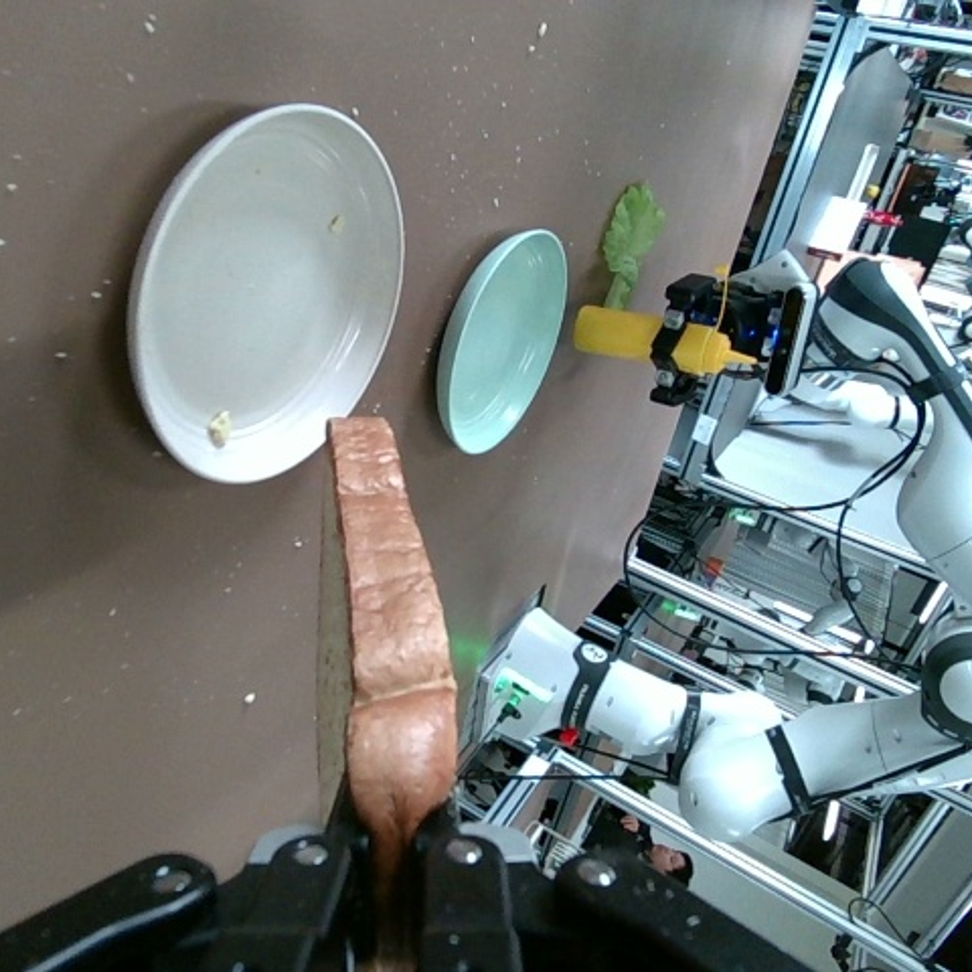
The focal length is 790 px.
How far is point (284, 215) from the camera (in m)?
0.417
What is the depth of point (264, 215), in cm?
40.4
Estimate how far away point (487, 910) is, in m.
0.099
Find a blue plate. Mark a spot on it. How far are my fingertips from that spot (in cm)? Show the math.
Where the fingertips would meet: at (400, 791), depth ~ 16.4 cm
Blue plate: at (505, 325), depth ~ 70.9 cm
Forward = object depth - fingertip depth = 70.9 - 16.4 = 54.5 cm
Right of the fingertips ~ 6.0 cm
Down from the fingertips ~ -21.5 cm
Distance = sqrt(forward**2 + right**2 + down**2) = sqrt(54.5**2 + 6.0**2 + (-21.5)**2) = 58.9 cm
